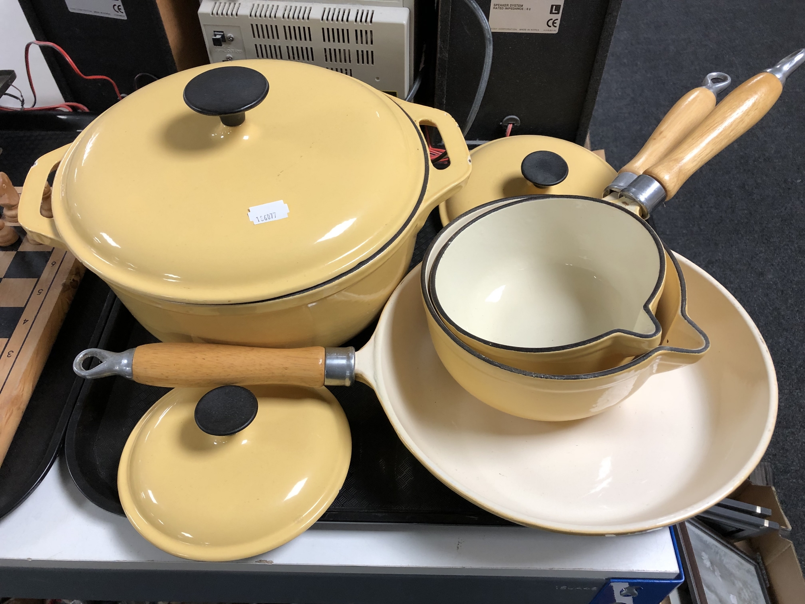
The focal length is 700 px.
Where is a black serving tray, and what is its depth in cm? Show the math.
Position in the image: (370, 428)
Edge pixels: (77, 406), (508, 522)
Size in the image = √((508 - 77)² + (522 - 406)²) = 446 px
Actual size ≈ 31.9 cm
Distance = focal length × actual size / size in the image = 700 × 31.9 / 446 = 50.1 cm
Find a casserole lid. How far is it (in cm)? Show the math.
Position in the image: (240, 182)
Edge pixels: (53, 211), (423, 156)
Size in the image = √((423 - 53)² + (211 - 156)²) = 374 px
Actual size ≈ 23.1 cm
Distance = focal length × actual size / size in the image = 700 × 23.1 / 374 = 43.2 cm
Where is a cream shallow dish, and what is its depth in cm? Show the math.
Position in the image: (535, 456)
Edge pixels: (76, 359), (767, 441)
Size in the image = √((767 - 76)² + (441 - 359)²) = 696 px
Actual size ≈ 46.4 cm
Distance = focal length × actual size / size in the image = 700 × 46.4 / 696 = 46.7 cm
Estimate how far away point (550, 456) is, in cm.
47.1
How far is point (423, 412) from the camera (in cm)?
48.6
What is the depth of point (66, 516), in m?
0.484
